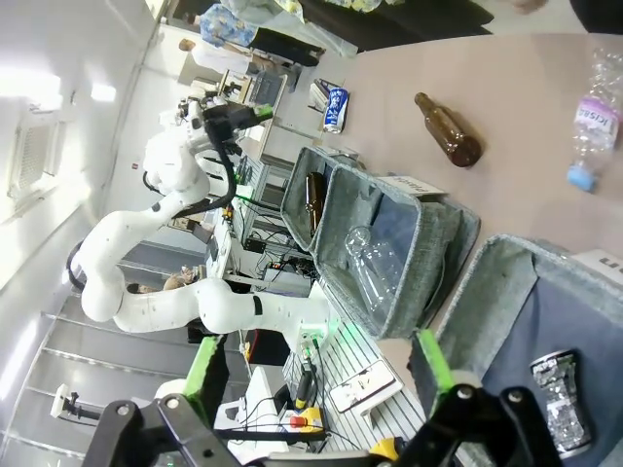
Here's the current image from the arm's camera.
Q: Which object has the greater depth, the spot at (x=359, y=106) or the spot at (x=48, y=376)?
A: The spot at (x=48, y=376).
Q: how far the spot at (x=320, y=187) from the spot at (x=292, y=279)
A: 164 centimeters.
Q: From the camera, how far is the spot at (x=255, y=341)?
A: 221 centimeters.
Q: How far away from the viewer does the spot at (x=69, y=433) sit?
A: 205 centimeters.
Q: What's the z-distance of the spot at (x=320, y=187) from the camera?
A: 92 centimeters.
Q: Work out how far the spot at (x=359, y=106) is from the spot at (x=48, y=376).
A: 337 centimeters.
